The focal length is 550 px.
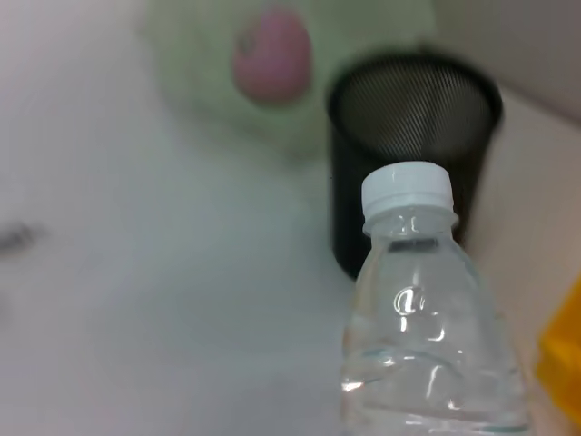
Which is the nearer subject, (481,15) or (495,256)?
(495,256)

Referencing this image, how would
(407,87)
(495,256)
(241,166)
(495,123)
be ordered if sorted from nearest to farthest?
(495,123) → (407,87) → (495,256) → (241,166)

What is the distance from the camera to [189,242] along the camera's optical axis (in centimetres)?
35.9

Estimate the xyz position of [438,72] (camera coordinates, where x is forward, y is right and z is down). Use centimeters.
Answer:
(29.8, 7.6, -7.9)

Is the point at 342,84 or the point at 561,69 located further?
the point at 561,69

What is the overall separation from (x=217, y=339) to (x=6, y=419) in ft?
0.373

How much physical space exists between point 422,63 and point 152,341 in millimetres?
215

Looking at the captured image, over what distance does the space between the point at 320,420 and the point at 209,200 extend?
17.1 cm

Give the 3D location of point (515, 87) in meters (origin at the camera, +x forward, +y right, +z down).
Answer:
(0.447, 0.176, -0.106)

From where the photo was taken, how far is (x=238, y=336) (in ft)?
1.027

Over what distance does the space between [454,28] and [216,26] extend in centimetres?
19.7

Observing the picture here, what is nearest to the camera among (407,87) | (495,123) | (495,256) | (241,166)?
(495,123)

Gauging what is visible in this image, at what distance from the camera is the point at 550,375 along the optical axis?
0.240 meters

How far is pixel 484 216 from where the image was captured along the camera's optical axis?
14.41 inches

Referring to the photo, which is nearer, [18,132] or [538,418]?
[538,418]

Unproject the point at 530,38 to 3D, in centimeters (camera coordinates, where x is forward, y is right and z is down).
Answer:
(40.8, 17.2, -13.3)

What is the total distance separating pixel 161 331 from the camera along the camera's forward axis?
12.47 inches

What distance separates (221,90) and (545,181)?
10.08 inches

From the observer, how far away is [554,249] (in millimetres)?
347

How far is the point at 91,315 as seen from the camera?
325 mm

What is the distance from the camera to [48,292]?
33.7cm

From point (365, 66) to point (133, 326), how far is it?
0.197 m

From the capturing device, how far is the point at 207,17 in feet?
1.526
